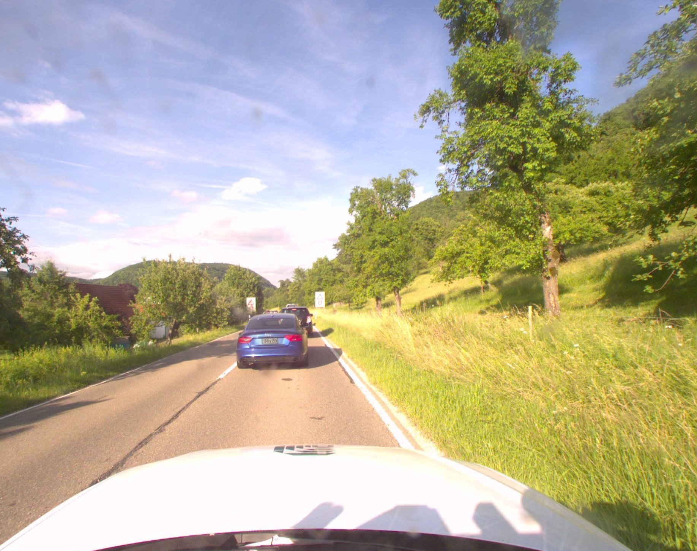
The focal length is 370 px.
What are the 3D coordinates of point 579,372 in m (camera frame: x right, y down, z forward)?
(2.81, 1.20, 4.91)

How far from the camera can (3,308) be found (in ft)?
48.9

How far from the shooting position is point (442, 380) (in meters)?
6.48

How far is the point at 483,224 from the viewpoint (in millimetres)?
10496

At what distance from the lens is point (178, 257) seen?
25584mm

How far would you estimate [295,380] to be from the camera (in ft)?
24.5

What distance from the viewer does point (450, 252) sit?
2174 centimetres

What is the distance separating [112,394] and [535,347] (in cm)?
755

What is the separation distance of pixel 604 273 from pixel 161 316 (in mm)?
24429

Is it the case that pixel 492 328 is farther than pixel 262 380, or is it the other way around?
pixel 492 328

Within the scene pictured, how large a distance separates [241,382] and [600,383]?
230 inches

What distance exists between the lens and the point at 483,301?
1974 cm

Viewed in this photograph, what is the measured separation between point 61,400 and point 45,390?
3.26ft

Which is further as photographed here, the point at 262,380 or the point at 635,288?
the point at 635,288

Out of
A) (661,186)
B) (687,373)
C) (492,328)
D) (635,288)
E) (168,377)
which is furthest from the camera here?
(635,288)

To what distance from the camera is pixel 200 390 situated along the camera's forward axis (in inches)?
261

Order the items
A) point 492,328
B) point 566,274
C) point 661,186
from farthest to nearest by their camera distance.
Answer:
point 566,274 → point 492,328 → point 661,186

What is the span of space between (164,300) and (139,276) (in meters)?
3.48

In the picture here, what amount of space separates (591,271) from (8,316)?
25.4 meters

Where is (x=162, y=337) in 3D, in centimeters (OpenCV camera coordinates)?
(-2839, 921, 5208)

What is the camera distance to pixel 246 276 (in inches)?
2217

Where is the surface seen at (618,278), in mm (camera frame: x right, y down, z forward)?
(8496, 164, 13166)

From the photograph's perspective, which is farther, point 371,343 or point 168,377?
point 371,343
